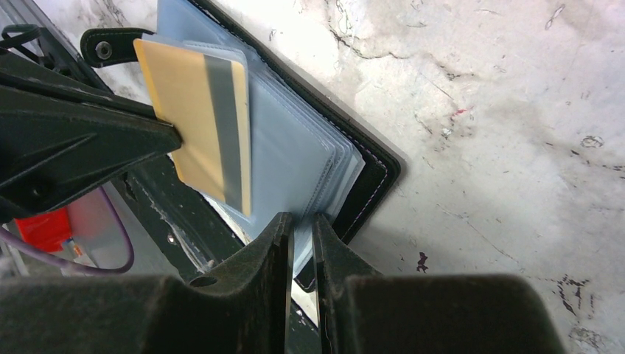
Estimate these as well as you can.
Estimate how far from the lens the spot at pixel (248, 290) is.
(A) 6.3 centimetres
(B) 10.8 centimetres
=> (A)
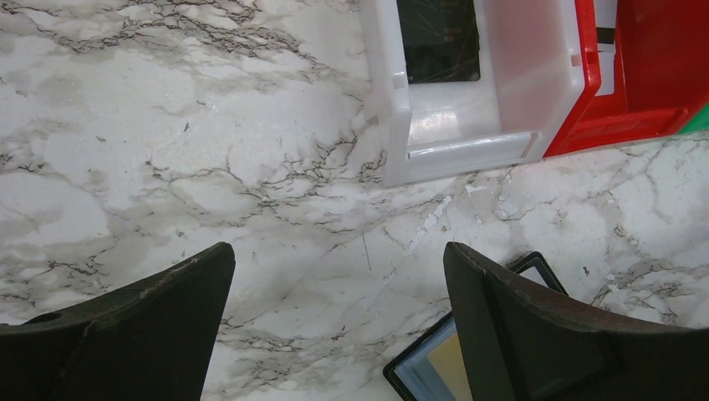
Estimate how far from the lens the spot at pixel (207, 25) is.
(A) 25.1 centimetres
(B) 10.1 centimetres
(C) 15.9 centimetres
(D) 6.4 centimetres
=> (A)
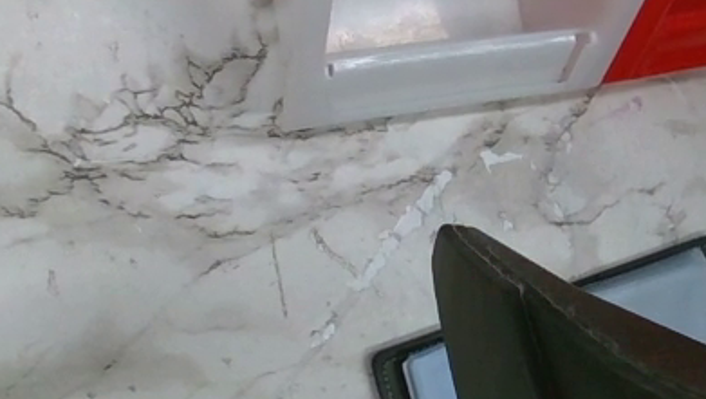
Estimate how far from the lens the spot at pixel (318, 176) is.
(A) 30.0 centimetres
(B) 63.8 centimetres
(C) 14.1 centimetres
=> (A)
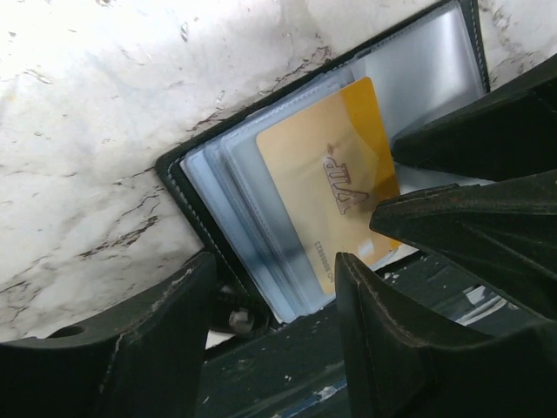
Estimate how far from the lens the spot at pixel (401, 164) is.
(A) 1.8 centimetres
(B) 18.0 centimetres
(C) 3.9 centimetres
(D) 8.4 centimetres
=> (B)
